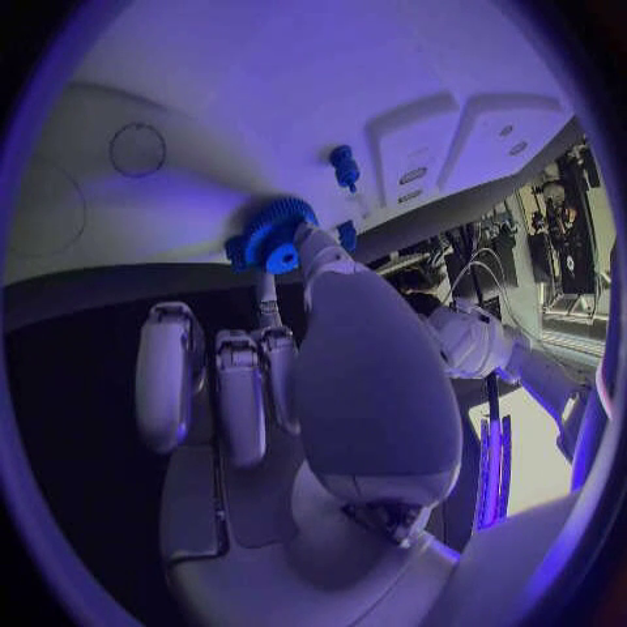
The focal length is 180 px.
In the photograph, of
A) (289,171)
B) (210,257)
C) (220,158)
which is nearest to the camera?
(220,158)

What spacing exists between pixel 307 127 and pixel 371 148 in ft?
0.150

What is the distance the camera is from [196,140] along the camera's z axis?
4.9cm

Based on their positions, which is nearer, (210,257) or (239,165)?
(239,165)

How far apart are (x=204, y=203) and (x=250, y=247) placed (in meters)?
0.045

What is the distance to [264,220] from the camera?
11.3 centimetres

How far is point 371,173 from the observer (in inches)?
4.35

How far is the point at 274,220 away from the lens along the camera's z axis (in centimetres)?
11.3

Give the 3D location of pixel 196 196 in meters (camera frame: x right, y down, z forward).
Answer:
(-0.060, -0.050, 0.075)

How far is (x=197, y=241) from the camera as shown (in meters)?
0.113

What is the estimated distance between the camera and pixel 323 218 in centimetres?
16.3

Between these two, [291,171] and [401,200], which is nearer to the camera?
[291,171]

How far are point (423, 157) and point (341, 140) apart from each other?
0.215 ft

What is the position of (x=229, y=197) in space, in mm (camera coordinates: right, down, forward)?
(-47, -54, 89)

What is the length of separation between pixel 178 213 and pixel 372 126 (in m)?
0.115

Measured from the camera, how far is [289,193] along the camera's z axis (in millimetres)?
110

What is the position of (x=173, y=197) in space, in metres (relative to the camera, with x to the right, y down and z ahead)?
(-0.070, -0.047, 0.067)

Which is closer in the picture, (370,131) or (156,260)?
(370,131)

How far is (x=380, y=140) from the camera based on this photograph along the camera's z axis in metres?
0.072

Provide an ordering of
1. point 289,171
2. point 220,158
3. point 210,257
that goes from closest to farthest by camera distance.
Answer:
point 220,158
point 289,171
point 210,257

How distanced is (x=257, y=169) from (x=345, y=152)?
0.049m

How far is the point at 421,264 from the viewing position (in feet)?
4.125
